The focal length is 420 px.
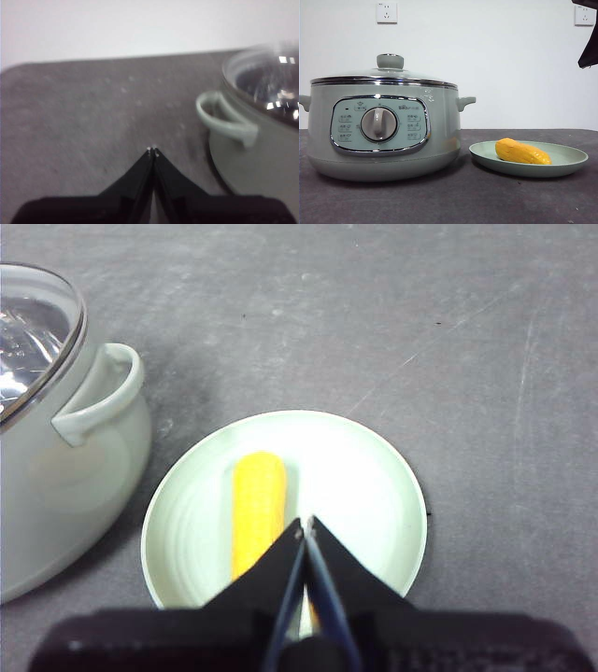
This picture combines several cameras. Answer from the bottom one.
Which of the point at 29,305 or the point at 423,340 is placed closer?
the point at 29,305

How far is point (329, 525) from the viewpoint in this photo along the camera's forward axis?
31.7cm

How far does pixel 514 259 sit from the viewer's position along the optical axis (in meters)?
0.543

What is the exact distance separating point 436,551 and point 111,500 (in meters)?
0.233

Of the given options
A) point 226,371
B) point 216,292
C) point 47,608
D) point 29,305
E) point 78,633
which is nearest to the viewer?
point 78,633

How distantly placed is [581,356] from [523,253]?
21.1cm

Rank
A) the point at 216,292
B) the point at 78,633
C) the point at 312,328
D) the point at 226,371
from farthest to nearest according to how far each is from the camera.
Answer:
the point at 216,292 → the point at 312,328 → the point at 226,371 → the point at 78,633

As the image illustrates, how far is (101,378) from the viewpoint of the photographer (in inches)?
10.92

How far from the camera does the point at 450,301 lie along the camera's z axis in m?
0.495

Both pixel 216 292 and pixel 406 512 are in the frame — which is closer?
pixel 406 512

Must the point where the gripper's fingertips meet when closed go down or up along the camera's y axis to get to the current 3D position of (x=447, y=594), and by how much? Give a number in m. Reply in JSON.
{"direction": "down", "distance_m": 0.073}

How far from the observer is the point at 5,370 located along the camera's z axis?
376mm

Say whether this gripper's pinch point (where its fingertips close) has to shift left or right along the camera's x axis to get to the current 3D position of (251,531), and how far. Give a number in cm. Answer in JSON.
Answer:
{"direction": "left", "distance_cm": 3.7}

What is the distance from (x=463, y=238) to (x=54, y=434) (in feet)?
1.892

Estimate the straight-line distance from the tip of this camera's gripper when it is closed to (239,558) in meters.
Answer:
0.150

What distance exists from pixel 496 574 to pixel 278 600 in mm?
252

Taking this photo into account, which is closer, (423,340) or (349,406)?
(349,406)

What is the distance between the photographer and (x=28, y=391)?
0.235 metres

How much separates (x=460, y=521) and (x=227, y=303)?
0.392 meters

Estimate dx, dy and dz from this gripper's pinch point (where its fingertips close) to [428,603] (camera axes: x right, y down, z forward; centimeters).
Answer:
(8.0, 7.8, 14.5)

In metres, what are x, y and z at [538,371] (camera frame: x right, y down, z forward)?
(0.224, -0.072, 0.408)

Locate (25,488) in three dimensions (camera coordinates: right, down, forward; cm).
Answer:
(-16.0, 2.4, 24.2)

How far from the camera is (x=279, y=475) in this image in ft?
1.022

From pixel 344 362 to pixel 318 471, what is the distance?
0.148m

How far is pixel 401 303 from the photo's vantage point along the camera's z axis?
0.503 m

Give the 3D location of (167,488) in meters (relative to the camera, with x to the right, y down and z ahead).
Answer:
(-0.108, 0.033, 0.327)

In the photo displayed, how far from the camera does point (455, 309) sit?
48.5 cm
